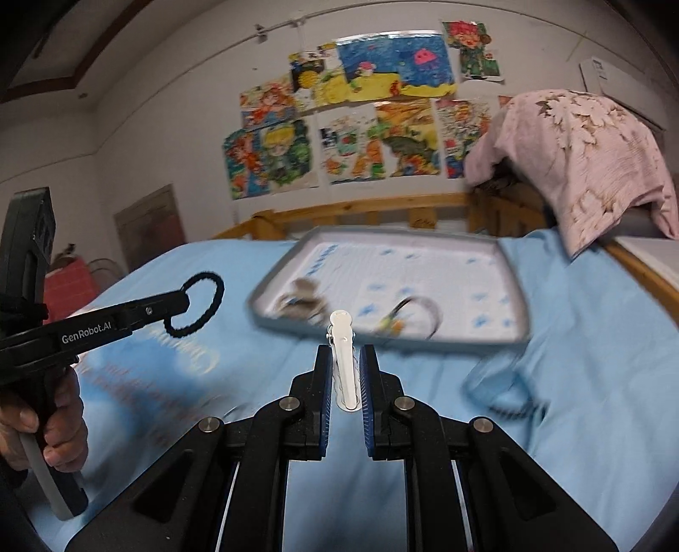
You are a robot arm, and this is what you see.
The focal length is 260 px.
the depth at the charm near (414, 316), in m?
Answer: 0.32 m
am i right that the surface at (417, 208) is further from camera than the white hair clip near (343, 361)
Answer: Yes
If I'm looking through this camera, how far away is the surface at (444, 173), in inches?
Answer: 40 in
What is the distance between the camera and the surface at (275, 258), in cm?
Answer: 46 cm
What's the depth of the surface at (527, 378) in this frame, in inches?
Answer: 7 in
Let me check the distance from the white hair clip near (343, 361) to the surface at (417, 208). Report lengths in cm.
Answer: 107 cm
